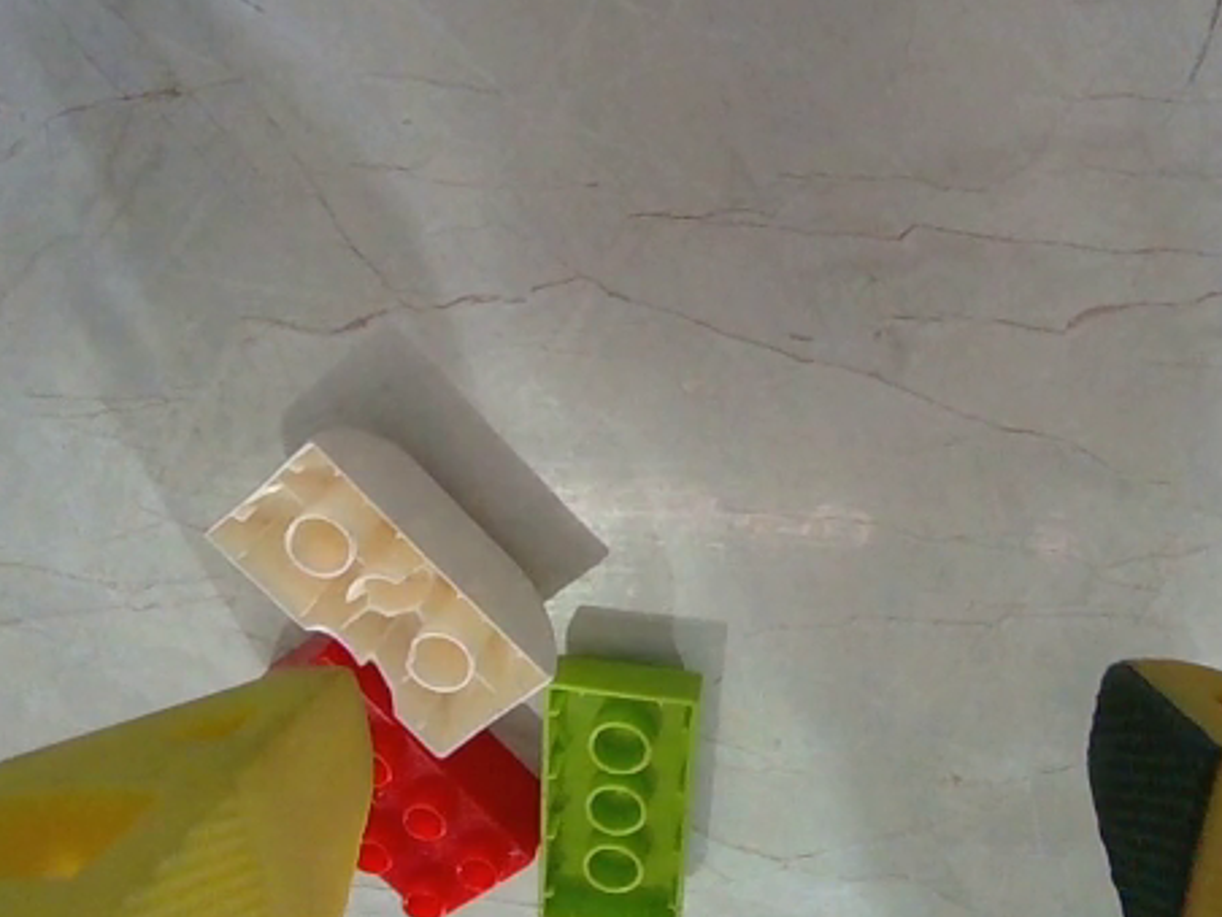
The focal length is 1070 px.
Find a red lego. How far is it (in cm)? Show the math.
Position in the image: (436, 815)
Edges: (339, 644), (489, 889)
Apparent size = sqrt((489 - 339)^2 + (889 - 644)^2) = 287 px
Physical size ≈ 6.0 cm
Distance = focal length * physical size / apparent size = 1070 * 6.0 / 287 = 22.4 cm
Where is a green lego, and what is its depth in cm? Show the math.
Position in the image: (615, 785)
Edges: (545, 788), (691, 801)
Apparent size = sqrt((691 - 545)^2 + (801 - 788)^2) = 147 px
Physical size ≈ 3.1 cm
Distance = focal length * physical size / apparent size = 1070 * 3.1 / 147 = 22.6 cm
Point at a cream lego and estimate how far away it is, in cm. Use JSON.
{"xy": [390, 591], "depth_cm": 20.2}
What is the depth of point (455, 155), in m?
0.20
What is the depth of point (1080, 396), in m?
0.20
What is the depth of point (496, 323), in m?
0.20
